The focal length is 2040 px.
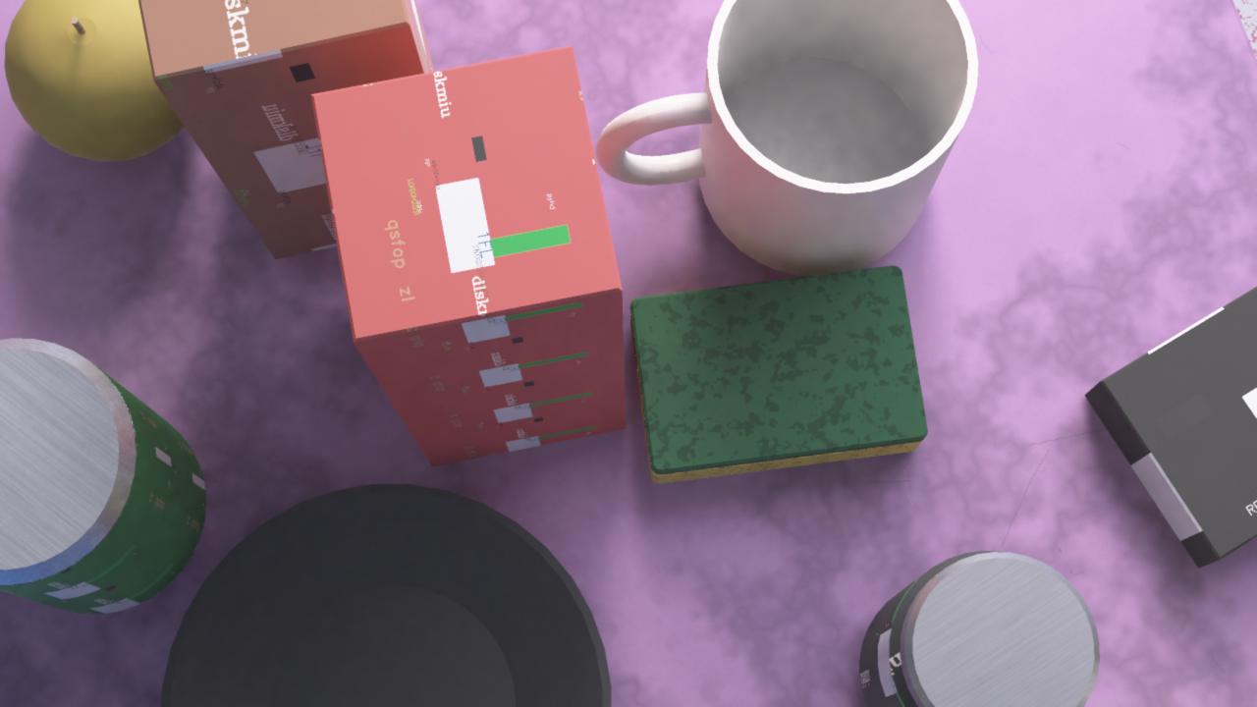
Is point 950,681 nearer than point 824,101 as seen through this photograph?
Yes

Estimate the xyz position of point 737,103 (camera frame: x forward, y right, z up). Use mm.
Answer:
(734, 39, 90)

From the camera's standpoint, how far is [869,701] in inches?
26.70

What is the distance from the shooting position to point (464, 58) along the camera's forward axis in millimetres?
742

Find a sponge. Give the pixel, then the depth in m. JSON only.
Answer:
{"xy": [777, 374], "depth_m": 0.689}

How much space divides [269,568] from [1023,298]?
10.97 inches

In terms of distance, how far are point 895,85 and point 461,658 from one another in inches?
9.97

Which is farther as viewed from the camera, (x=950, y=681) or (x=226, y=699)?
(x=226, y=699)

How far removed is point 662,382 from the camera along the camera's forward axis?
27.13 inches

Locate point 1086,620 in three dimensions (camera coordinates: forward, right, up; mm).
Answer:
(591, 133, -77)

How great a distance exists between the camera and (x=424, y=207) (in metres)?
0.520

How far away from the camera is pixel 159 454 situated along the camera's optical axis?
2.092ft

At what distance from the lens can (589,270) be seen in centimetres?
51.6

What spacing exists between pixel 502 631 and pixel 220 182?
0.191 metres

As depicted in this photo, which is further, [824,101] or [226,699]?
[824,101]

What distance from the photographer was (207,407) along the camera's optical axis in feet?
2.348

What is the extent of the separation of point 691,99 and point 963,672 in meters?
0.196

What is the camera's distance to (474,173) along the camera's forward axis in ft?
1.711

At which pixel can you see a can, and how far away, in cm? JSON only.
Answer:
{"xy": [88, 485], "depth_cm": 59.9}
